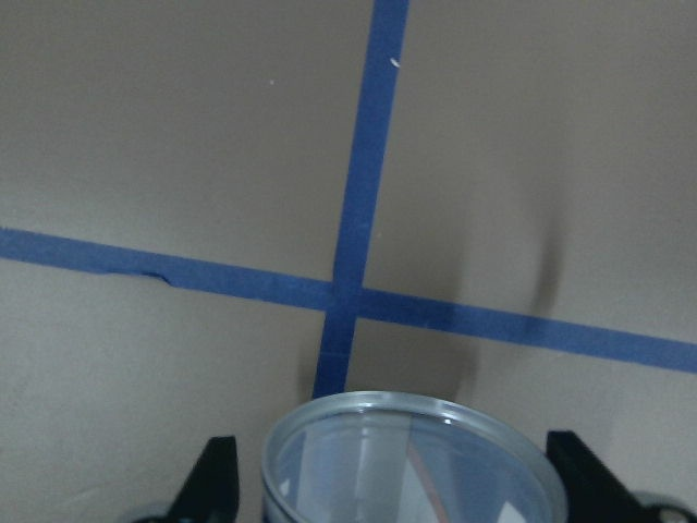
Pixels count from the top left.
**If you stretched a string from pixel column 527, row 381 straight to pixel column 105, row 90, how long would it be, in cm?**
16.3

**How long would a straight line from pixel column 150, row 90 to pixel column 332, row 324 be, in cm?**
9.1

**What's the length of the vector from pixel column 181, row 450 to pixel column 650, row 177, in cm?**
17.8

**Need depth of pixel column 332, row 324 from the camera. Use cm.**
16.6

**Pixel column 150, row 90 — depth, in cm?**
15.2

